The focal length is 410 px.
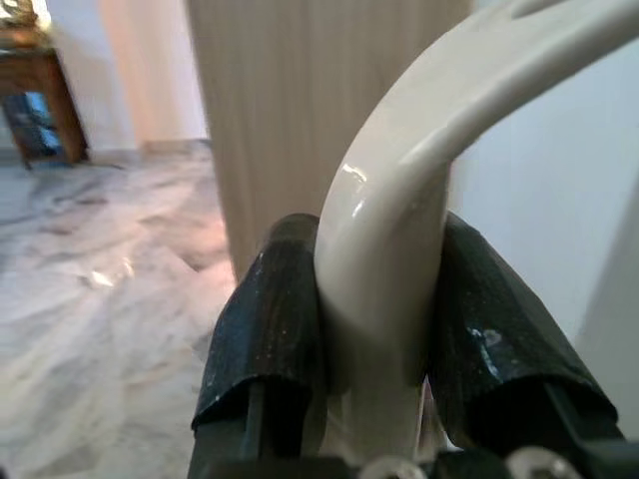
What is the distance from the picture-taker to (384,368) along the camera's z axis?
0.224 ft

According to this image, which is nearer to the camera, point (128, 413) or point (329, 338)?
point (329, 338)

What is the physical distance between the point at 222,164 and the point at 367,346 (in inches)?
31.17

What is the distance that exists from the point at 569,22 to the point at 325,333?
0.217 feet

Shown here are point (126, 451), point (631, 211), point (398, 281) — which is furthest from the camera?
point (126, 451)

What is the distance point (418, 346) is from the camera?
0.07m

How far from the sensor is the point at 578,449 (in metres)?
0.06

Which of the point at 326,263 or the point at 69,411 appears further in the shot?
the point at 69,411

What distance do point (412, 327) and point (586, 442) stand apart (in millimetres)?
32

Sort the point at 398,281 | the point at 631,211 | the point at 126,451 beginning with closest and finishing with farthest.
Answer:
the point at 398,281
the point at 631,211
the point at 126,451

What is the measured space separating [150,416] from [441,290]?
3.456 ft

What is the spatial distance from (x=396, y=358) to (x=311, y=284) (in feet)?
0.07

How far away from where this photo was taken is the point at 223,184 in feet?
2.71

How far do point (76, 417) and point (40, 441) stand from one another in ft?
0.25

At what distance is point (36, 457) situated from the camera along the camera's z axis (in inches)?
34.41

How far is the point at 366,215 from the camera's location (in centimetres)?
5.7

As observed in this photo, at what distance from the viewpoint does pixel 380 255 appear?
2.27 inches

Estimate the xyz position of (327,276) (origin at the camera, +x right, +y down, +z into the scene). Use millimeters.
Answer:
(1, 6, 62)

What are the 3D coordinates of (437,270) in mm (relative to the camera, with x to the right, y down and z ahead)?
(18, 6, 63)

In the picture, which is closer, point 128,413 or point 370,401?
point 370,401

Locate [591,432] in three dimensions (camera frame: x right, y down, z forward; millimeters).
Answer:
(45, 32, 66)

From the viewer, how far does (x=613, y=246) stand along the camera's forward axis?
370mm

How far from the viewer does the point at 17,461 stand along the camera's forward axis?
0.87 m
